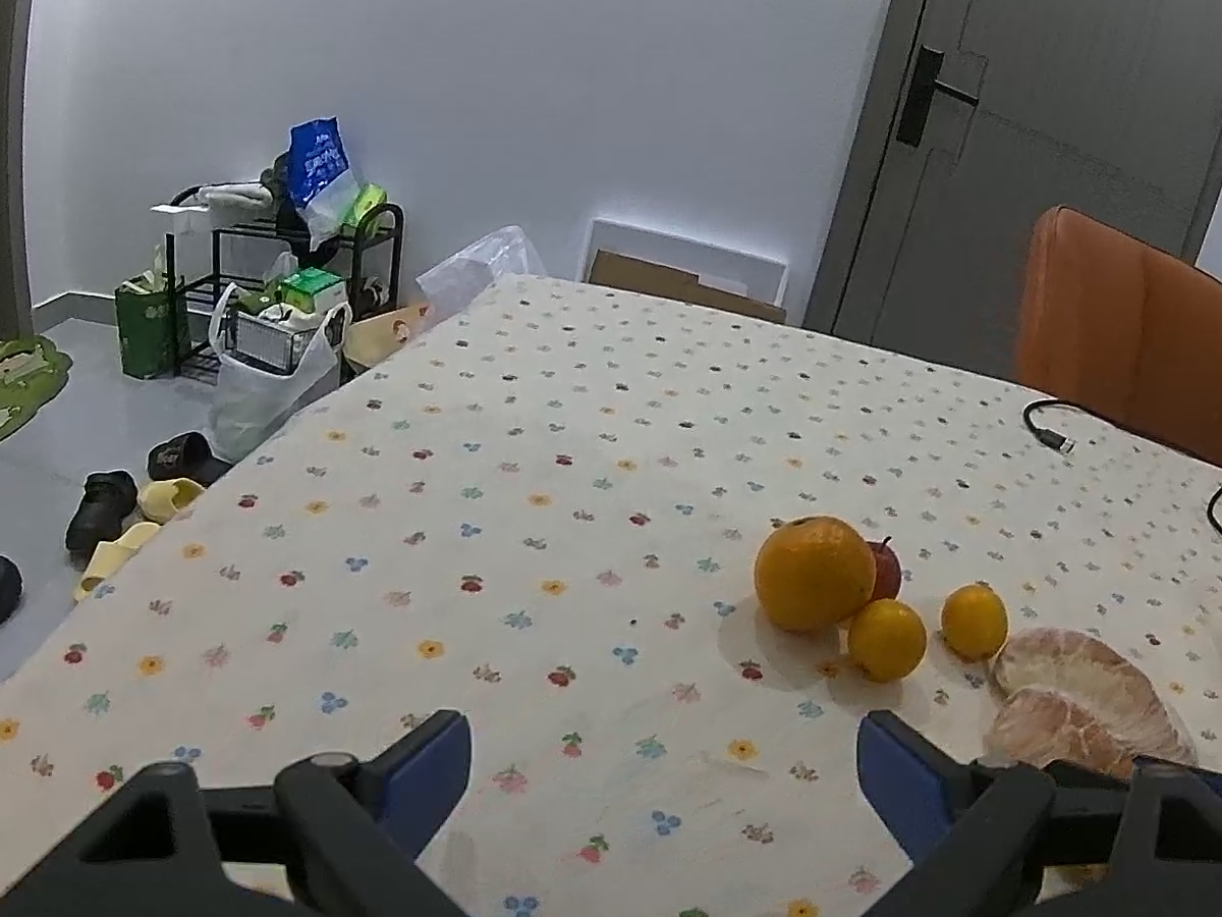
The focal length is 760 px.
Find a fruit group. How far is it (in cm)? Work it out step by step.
Position in the image: (888, 633)
Edge pixels: (859, 668), (915, 611)
Apparent size = sqrt((915 - 859)^2 + (668 - 611)^2) = 80 px
Real size ≈ 2.5 cm
Distance from the camera = focal length * real size / apparent size = 760 * 2.5 / 80 = 23.8 cm
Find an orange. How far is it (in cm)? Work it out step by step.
Position in the image: (815, 568)
Edge pixels: (756, 592), (872, 553)
Apparent size = sqrt((872 - 756)^2 + (592 - 553)^2) = 122 px
Real size ≈ 3.9 cm
Distance from the camera = focal length * real size / apparent size = 760 * 3.9 / 122 = 24.3 cm
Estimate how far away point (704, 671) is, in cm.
22.1
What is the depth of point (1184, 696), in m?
0.255
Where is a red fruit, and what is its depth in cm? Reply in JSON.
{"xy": [888, 573], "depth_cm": 25.7}
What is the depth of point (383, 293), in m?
1.731
